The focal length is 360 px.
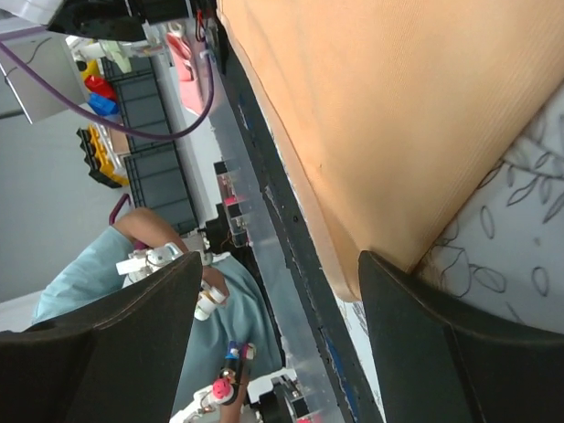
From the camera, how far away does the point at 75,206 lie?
2.519 metres

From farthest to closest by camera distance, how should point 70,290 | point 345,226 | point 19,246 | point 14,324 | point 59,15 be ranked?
point 19,246 > point 14,324 > point 70,290 > point 59,15 > point 345,226

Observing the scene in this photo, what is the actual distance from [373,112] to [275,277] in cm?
40.8

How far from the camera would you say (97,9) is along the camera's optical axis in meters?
0.333

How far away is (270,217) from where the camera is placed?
390 mm

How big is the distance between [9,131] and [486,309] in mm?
3354

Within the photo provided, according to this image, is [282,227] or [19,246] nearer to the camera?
[282,227]

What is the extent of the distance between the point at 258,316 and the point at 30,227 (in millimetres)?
2274

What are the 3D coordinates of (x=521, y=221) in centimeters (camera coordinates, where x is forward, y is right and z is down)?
(7.0, 4.7, 0.2)

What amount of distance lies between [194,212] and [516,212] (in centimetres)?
232.5

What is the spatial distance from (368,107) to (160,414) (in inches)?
4.31

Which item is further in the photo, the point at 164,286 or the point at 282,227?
the point at 282,227

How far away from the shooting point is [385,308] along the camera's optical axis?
0.368 ft

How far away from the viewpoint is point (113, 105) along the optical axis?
2.515 meters

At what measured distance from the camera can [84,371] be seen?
0.063m

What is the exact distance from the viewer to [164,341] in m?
0.104

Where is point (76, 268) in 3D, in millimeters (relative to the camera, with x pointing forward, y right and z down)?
(963, -555, 153)

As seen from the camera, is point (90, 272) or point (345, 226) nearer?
point (345, 226)

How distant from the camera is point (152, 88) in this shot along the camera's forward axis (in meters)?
2.564

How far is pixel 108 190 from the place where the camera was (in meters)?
2.564

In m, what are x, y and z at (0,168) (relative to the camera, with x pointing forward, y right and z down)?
(2.560, -2.026, -0.309)

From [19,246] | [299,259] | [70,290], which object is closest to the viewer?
[299,259]

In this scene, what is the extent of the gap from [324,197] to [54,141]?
301.7 cm
